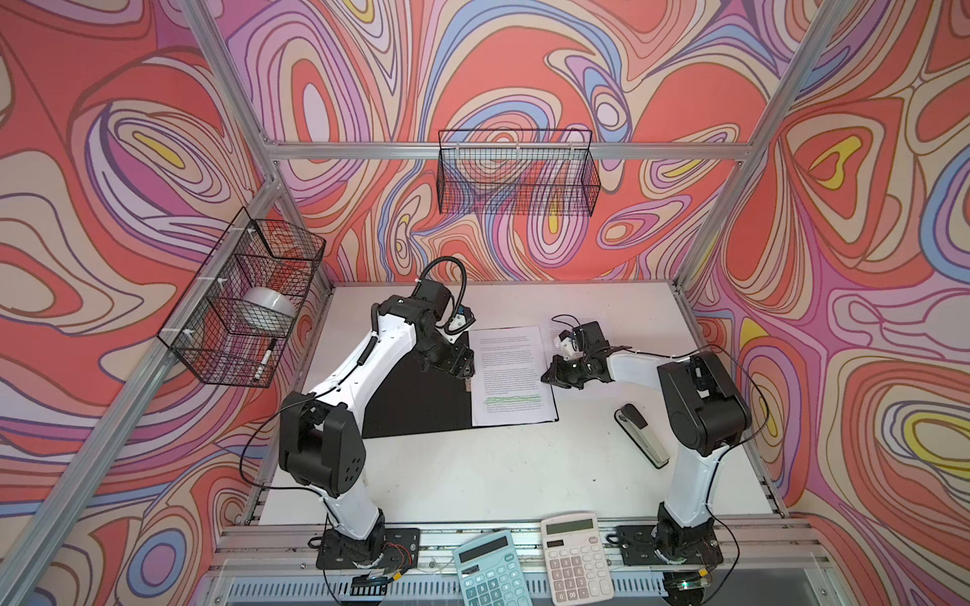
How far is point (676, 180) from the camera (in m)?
1.016
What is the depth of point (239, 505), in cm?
82.5
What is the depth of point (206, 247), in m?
0.727
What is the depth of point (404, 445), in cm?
89.2
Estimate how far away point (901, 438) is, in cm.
60.2
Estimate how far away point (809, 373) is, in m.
0.772
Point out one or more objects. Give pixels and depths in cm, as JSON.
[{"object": "white tape roll", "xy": [286, 304], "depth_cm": 75.5}, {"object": "beige black stapler", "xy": [628, 414], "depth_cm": 89.7}, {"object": "teal calculator", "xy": [490, 571], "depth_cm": 70.0}, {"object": "pink white calculator", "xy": [578, 570], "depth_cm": 70.9}]
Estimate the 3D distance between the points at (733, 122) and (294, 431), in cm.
112.9
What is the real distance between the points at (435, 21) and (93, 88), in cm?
58.1
